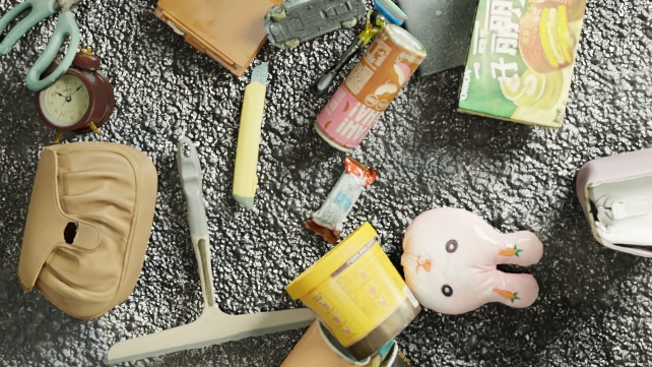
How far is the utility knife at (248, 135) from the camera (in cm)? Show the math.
Opposite edges: (256, 64), (242, 207)
Actual size parallel to the image plane ~ 17.0 cm
Size in pixels = sqrt((256 - 242)**2 + (207 - 64)**2) = 144 px
Focal length ~ 930 px
Depth = focal length * actual size / size in pixels = 930 * 17.0 / 144 = 109.8 cm
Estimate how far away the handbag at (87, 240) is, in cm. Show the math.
Opposite edges: (87, 141), (87, 319)
Actual size parallel to the image plane ~ 21.0 cm
Size in pixels = 319 - 141 = 178 px
Depth = focal length * actual size / size in pixels = 930 * 21.0 / 178 = 109.7 cm
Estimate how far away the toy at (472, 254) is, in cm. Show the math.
Opposite edges: (400, 259), (541, 259)
Actual size parallel to the image plane ~ 15.9 cm
Size in pixels = 541 - 400 = 141 px
Depth = focal length * actual size / size in pixels = 930 * 15.9 / 141 = 104.9 cm
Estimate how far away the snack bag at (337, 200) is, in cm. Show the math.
Opposite edges: (363, 165), (319, 234)
Actual size parallel to the image plane ~ 9.6 cm
Size in pixels = sqrt((363 - 319)**2 + (234 - 165)**2) = 82 px
Depth = focal length * actual size / size in pixels = 930 * 9.6 / 82 = 108.9 cm
